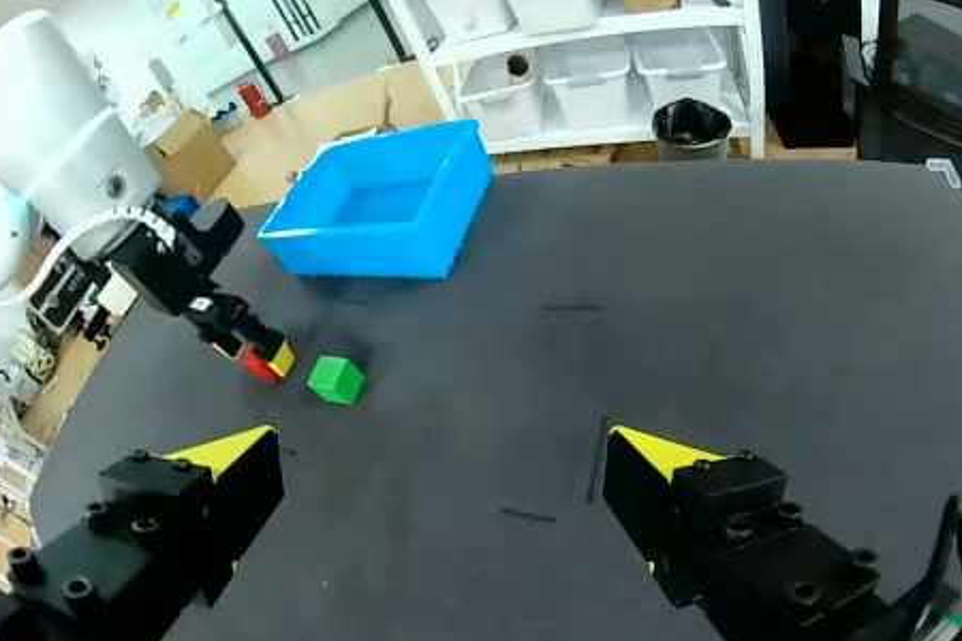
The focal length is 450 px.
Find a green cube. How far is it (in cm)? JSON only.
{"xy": [334, 383], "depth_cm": 34.4}
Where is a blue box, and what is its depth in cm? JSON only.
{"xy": [383, 204], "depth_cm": 54.6}
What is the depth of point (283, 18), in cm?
325.7
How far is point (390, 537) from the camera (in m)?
0.268
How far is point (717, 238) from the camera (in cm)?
32.8
